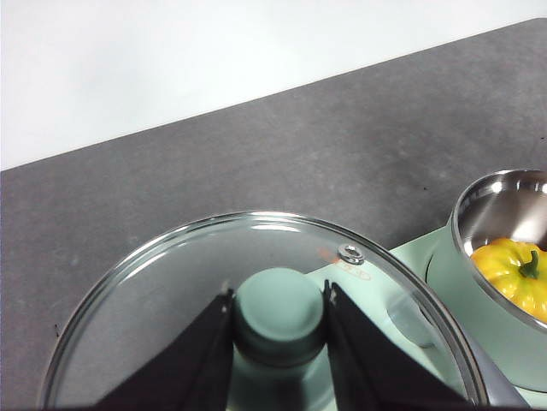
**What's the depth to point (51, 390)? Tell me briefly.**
It's 13.6 cm away.

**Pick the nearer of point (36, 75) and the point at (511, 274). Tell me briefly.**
the point at (511, 274)

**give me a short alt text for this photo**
a gripper holds a glass lid by its green knob near a pale green pot with a yellow vegetable inside.

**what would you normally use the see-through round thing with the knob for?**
it's normally used to cover a pot or pan while cooking.

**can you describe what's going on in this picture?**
a dark gripper is holding a clear, metal-rimmed lid by its green knob over a dark grey surface. on the right there's a pale green pot with a shiny metal inside and a yellow pepper-like item in it. the background behind the surface is plain white.

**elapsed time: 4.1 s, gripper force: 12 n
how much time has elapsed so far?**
4.1 s have elapsed.

